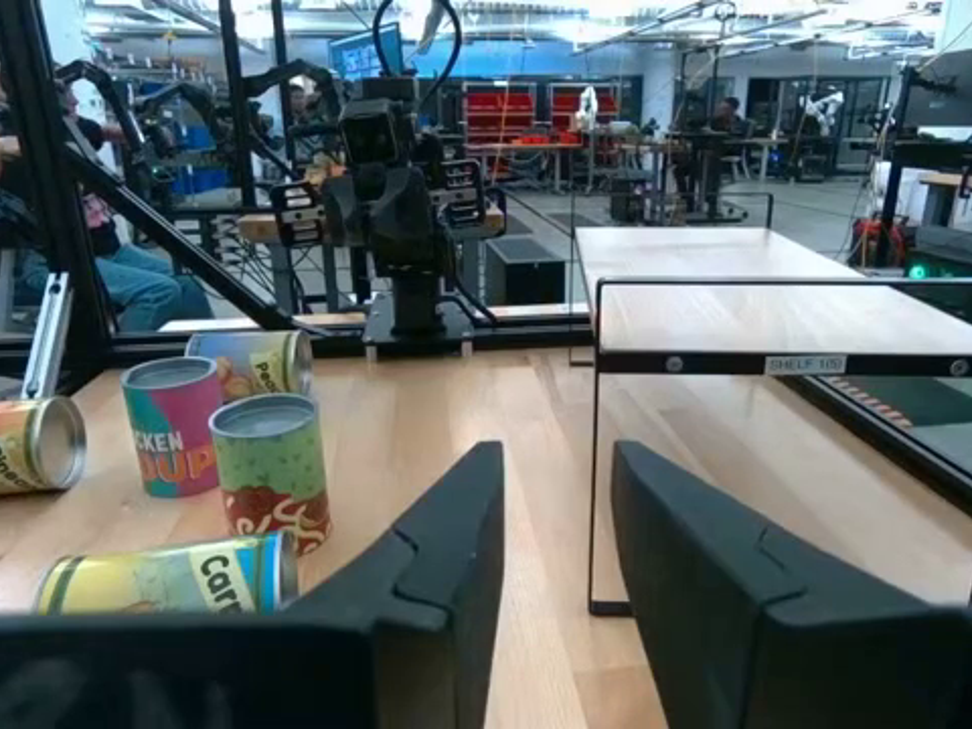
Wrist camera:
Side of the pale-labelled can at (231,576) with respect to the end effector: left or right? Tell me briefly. Left, judging by the image.
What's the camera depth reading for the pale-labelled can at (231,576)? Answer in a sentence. It's roughly 28.7 centimeters from the lens.
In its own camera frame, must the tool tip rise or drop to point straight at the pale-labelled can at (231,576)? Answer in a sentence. The gripper should go down.
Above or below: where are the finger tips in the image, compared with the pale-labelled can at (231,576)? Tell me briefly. The finger tips appear above the pale-labelled can at (231,576) in the image.
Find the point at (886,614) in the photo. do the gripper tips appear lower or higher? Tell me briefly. In the photo, the gripper tips appear higher than the point at (886,614).
